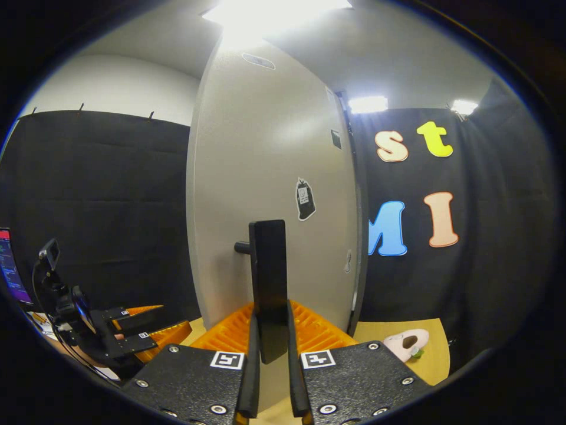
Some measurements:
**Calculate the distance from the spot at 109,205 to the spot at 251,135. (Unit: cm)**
around 65.0 cm

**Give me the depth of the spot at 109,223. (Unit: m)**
around 0.451 m

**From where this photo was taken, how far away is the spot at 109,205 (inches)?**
around 17.9 in

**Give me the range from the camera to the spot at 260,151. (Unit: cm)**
around 15.9 cm

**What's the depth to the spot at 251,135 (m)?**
around 0.152 m

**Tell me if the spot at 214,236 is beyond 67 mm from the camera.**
yes

